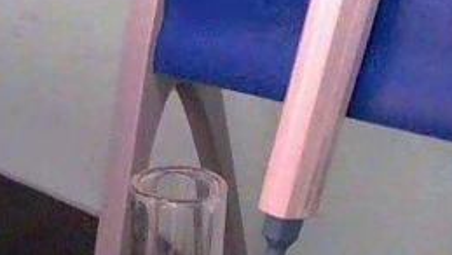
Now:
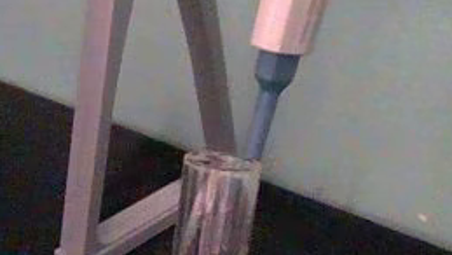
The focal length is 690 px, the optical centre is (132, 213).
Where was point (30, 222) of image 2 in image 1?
out of view
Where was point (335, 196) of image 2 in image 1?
out of view
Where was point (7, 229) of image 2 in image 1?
out of view
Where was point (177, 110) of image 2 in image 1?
hidden
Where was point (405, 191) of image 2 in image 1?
out of view
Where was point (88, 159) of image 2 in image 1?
out of view
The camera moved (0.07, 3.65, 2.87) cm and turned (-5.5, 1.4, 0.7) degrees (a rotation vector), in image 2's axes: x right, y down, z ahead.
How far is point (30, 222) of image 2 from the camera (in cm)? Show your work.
Match in image 1: out of view, so can't triangulate
Estimated depth ≈ 47.6 cm
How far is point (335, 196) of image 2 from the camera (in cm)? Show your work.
Match in image 1: out of view, so can't triangulate
Estimated depth ≈ 48.1 cm
